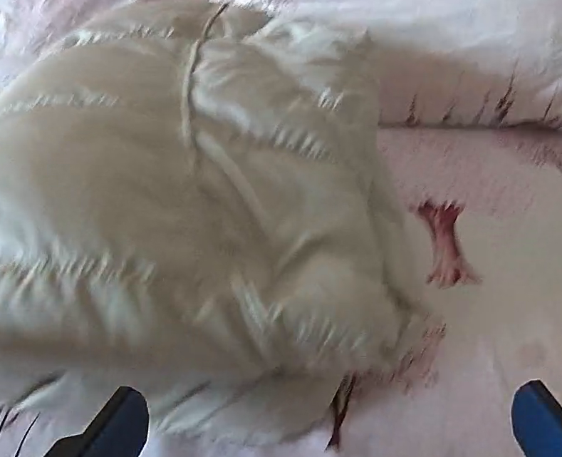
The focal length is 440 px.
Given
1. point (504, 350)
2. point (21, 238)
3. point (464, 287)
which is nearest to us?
point (21, 238)

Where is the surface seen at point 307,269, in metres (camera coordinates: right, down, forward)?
(0.010, 0.016, 0.165)

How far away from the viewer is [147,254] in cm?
15.2

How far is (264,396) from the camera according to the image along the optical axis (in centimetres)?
18.7

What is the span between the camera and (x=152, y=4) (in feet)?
0.938

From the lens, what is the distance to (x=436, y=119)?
448mm

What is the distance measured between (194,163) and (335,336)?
0.091m

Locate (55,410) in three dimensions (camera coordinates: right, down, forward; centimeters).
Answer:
(-11.0, 8.3, 17.7)

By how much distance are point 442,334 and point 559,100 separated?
0.344 m

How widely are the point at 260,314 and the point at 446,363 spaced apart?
0.128m

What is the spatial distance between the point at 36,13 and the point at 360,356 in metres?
0.522

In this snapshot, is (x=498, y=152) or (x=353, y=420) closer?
(x=353, y=420)

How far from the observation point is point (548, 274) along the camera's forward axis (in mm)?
272

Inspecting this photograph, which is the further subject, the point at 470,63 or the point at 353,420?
the point at 470,63

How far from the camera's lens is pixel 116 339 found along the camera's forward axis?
5.71 inches

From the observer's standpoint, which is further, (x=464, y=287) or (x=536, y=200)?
(x=536, y=200)

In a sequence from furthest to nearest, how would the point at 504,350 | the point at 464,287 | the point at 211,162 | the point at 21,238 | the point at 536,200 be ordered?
the point at 536,200 > the point at 464,287 > the point at 504,350 > the point at 211,162 > the point at 21,238

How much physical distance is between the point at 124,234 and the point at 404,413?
156 mm

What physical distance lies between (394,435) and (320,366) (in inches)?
2.58

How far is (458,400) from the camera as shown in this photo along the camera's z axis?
7.99 inches

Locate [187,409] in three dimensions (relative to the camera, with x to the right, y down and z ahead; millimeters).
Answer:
(-43, 79, 181)

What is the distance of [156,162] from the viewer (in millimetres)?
176

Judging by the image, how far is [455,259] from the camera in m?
0.291
